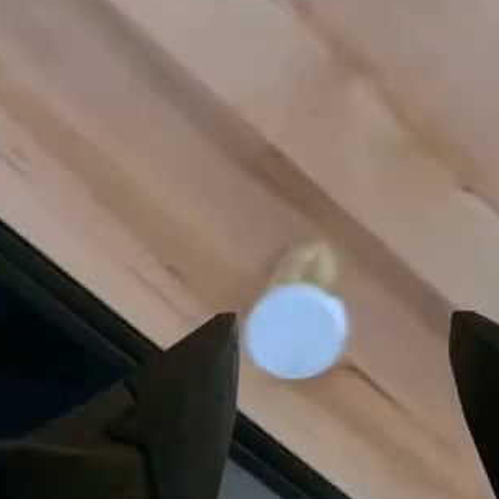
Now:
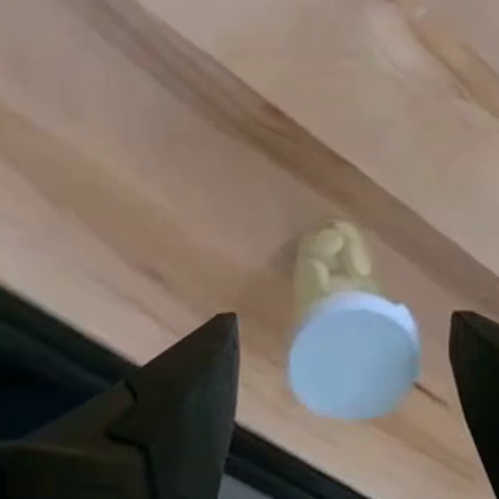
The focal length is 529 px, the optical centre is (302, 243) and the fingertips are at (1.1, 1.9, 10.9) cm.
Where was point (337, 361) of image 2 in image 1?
[282, 333]
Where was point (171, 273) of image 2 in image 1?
[185, 269]
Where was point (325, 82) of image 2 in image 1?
[315, 133]
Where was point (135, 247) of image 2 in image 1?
[160, 246]
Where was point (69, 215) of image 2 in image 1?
[113, 216]
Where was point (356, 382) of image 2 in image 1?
[296, 352]
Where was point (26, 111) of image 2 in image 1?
[91, 135]
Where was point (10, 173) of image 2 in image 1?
[73, 179]
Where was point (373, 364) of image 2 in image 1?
[309, 339]
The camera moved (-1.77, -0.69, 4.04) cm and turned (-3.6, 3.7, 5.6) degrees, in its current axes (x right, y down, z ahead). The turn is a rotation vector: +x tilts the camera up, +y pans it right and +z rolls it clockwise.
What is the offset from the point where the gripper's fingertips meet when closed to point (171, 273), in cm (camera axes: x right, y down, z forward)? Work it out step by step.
In image 1: (185, 269)
Lens distortion: small
Corrected for the turn = (185, 269) rotated by (3.6, -3.7, -5.6) degrees = (150, 249)
Shift in y = 249 − 273 = -24 px
Pixels from centre = 249 − 243 = 6 px
Depth = (focal length × move down − pixels from centre × move ahead) ÷ shift = (529 × (-0.69) − 6 × 4.04) ÷ (-24) = (-365.01 − 24.24) ÷ (-24) = -389.25 ÷ (-24) = 16.2 cm
Right of the camera = (x − centre x) × depth ÷ focal length = (171 − 302) × 16.2 ÷ 529 = -4.0 cm
Down from the camera = (y − centre y) × depth ÷ focal length = (273 − 243) × 16.2 ÷ 529 = 0.9 cm
From the fingertips = (right, down, depth) − fingertips = (-4.0, 0.9, 16.2) − (1.1, 1.9, 10.9) = (-5.1, -1.0, 5.3) cm
Between the fingers? no
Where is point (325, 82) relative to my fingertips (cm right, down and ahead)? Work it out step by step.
In image 1: (315, 133)
Lens distortion: small
Corrected for the turn = (315, 133) rotated by (3.6, -3.7, -5.6) degrees = (268, 99)
Shift in x = 268 − 325 = -57 px
Pixels from centre = 268 − 302 = -34 px
Depth = (focal length × move right − pixels from centre × move ahead) ÷ shift = (529 × (-1.77) − (-34) × 4.04) ÷ (-57) = (-936.33 − (-137.36)) ÷ (-57) = -798.97 ÷ (-57) = 14.0 cm
Right of the camera = (x − centre x) × depth ÷ focal length = (325 − 302) × 14.0 ÷ 529 = 0.6 cm
Down from the camera = (y − centre y) × depth ÷ focal length = (82 − 243) × 14.0 ÷ 529 = -4.3 cm
From the fingertips = (right, down, depth) − fingertips = (0.6, -4.3, 14.0) − (1.1, 1.9, 10.9) = (-0.5, -6.2, 3.1) cm
Between the fingers? no
